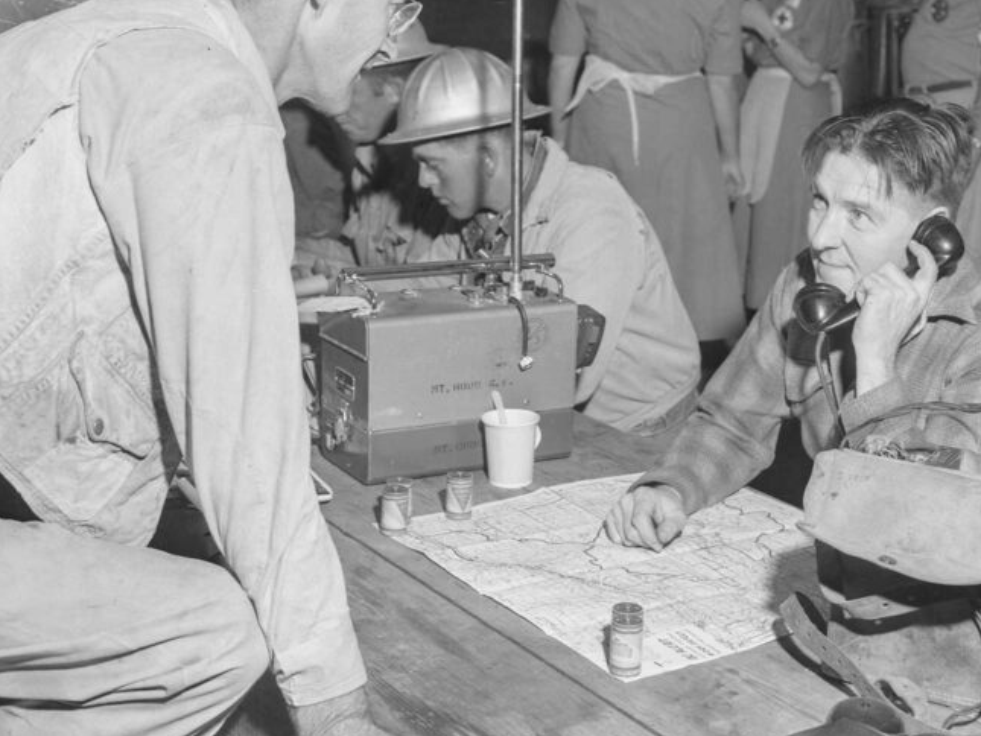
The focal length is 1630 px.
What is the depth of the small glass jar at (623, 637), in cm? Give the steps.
Endpoints: (627, 602), (622, 680)
True span ≈ 11.2 cm
Apparent span = √((627 - 622)² + (680 - 602)²) = 78 px
Distance from the camera = focal length × true span / apparent span = 1630 × 11.2 / 78 = 234.1 cm
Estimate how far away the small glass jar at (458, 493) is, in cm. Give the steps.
Endpoints: (458, 472), (458, 519)
True span ≈ 8.6 cm
Apparent span = 519 - 472 = 47 px
Distance from the camera = focal length × true span / apparent span = 1630 × 8.6 / 47 = 298.3 cm
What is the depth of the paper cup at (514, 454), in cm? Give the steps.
Endpoints: (511, 408), (511, 491)
True span ≈ 16.3 cm
Apparent span = 491 - 408 = 83 px
Distance from the camera = focal length × true span / apparent span = 1630 × 16.3 / 83 = 320.1 cm
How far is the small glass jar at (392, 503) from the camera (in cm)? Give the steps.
Endpoints: (395, 479), (395, 534)
True span ≈ 9.8 cm
Apparent span = 534 - 479 = 55 px
Distance from the camera = focal length × true span / apparent span = 1630 × 9.8 / 55 = 290.4 cm
